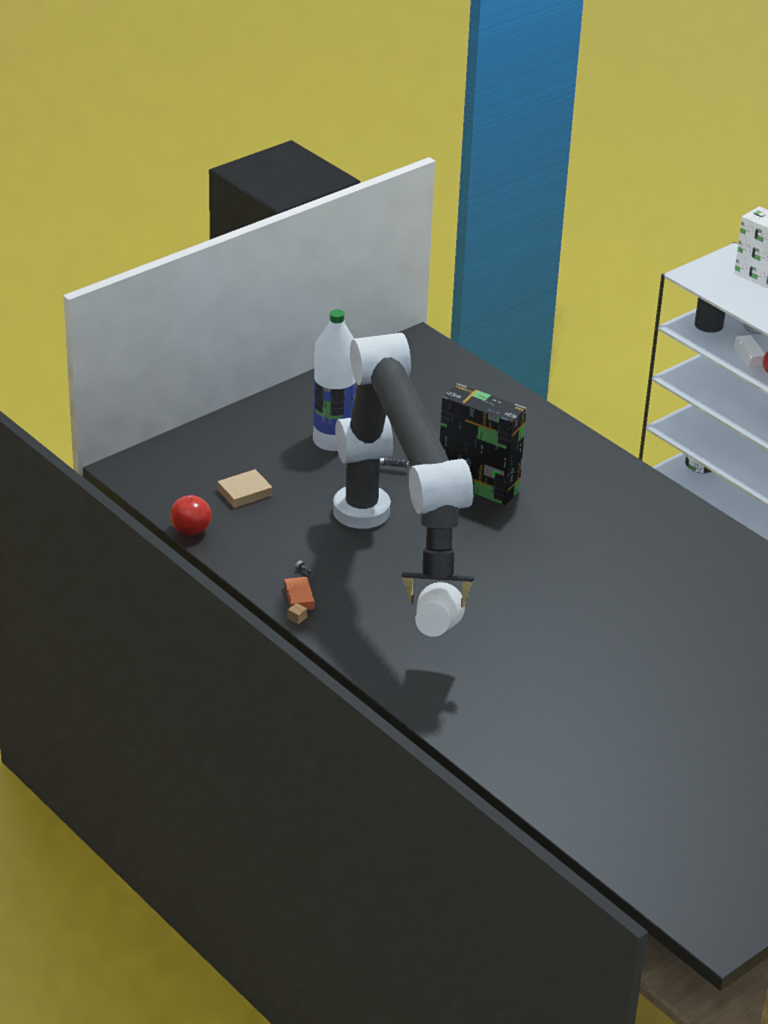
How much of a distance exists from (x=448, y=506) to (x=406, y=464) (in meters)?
0.64

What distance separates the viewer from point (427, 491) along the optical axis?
4048 mm

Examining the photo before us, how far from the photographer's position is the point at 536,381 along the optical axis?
6.14m

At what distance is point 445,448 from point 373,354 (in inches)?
18.20

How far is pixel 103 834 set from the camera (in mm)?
4710

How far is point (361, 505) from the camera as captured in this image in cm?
454.9

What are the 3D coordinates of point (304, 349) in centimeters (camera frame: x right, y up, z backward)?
(-17.4, 35.5, -497.7)

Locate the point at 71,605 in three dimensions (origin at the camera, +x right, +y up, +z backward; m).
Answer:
(-0.606, -0.181, -4.417)

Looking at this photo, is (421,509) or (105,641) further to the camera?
(105,641)

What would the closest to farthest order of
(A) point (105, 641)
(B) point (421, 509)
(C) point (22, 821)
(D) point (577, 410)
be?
(B) point (421, 509), (A) point (105, 641), (C) point (22, 821), (D) point (577, 410)

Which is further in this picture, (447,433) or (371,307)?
(371,307)

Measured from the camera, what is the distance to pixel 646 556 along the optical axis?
4.52 meters

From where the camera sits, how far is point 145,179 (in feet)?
23.48

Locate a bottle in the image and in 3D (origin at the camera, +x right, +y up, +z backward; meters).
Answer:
(332,381), at (-0.106, 0.268, -4.671)

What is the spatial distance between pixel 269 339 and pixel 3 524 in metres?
0.74

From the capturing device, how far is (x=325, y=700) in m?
3.79

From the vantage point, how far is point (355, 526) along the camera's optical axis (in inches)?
179.18

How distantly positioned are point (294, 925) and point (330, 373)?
1.15 meters

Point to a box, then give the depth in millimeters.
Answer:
(299, 592), 4354 millimeters
